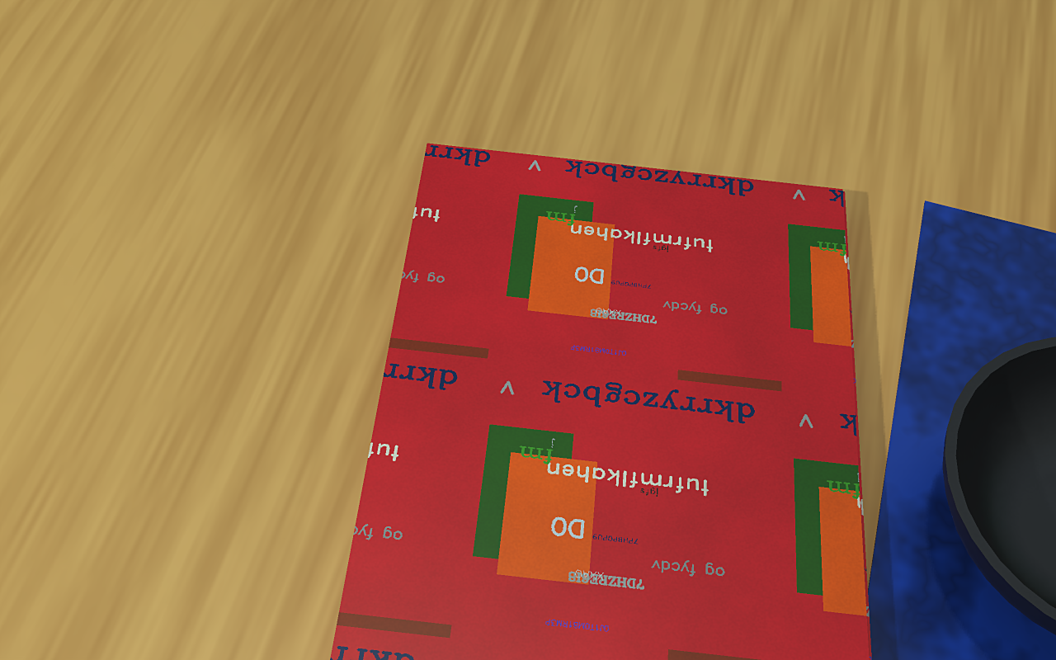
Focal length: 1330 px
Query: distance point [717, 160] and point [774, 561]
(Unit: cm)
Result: 15.6
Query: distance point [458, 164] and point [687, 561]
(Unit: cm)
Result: 15.6
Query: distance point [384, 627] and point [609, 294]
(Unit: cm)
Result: 12.7
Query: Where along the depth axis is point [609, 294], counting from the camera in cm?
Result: 41.3
